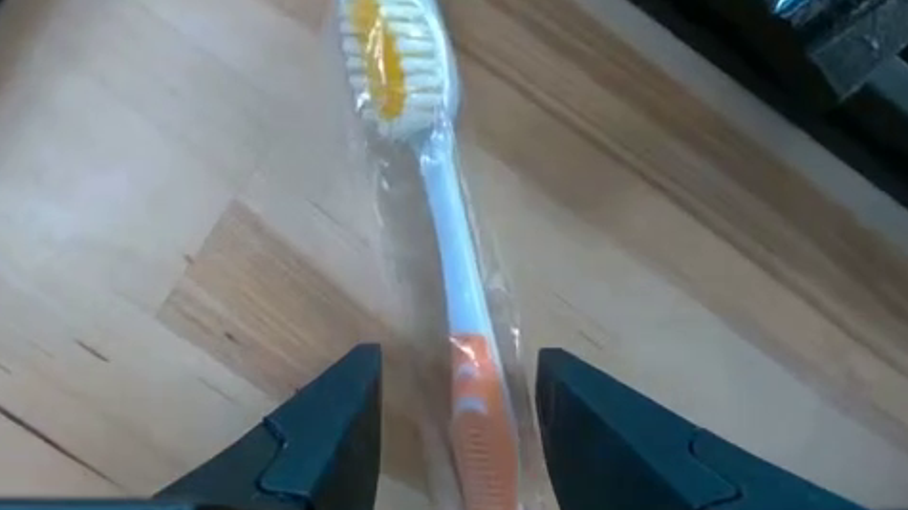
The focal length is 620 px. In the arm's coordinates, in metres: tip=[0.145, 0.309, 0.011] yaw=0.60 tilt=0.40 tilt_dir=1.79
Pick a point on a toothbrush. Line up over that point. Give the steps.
Toothbrush: pixel (452, 287)
Spot straight below the gripper: (457, 381)
Offset right in the picture ≈ -0.003 m
Offset up in the picture ≈ 0.017 m
Picture right, in the arm's axes = (cos(yaw), sin(yaw)) = (cos(0.60), sin(0.60)) = (0.825, 0.565)
Picture up, in the arm's axes = (-sin(yaw), cos(yaw)) = (-0.565, 0.825)
Move = offset right × picture right + offset up × picture up = -0.003 × (0.825, 0.565) + 0.017 × (-0.565, 0.825) = (-0.012, 0.012) m
Goal = tip + move = (0.145, 0.309) + (-0.012, 0.012) = (0.133, 0.321) m
Length of the move = √((-0.012)² + 0.012²) = 0.017 m
Lined up already (within 0.02 m)? 0.017 < 0.02, so yes
